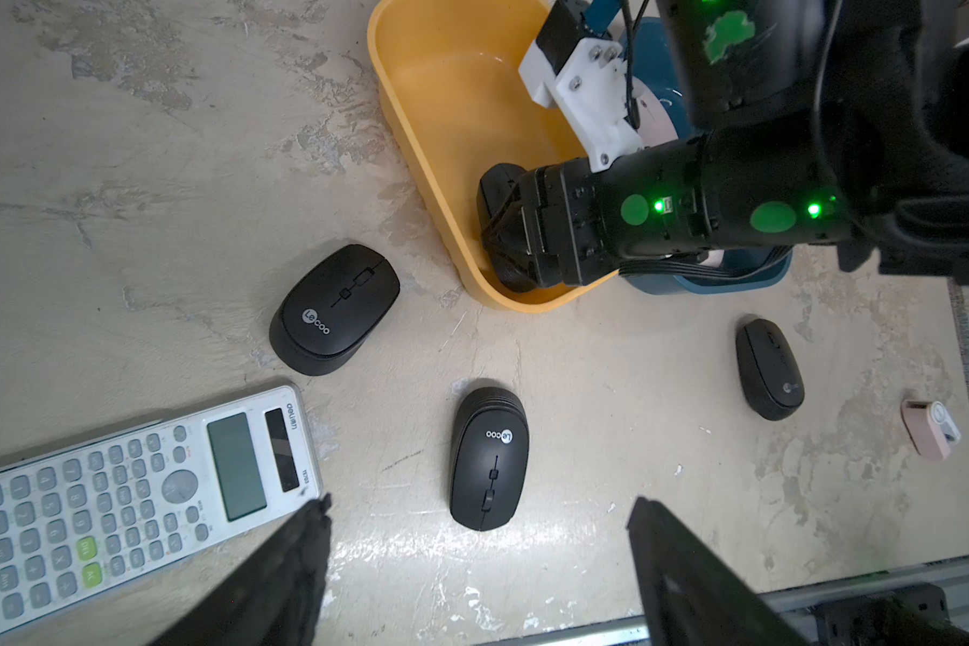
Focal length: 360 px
[request] Along the approach vector, what's the offset from the TCP to the side black mouse located at <769, 371> (cm)?
[reply] 23.6 centimetres
[request] Compute the distance along the gripper's forward axis from the finger tips to the white calculator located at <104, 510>. Measure in cm.
[reply] 7.4 centimetres
[request] Operator question: is the side black mouse located at <769, 371> on the right of the gripper?
[reply] yes
[request] For alignment with the white calculator, would you move the gripper left or right?
[reply] left
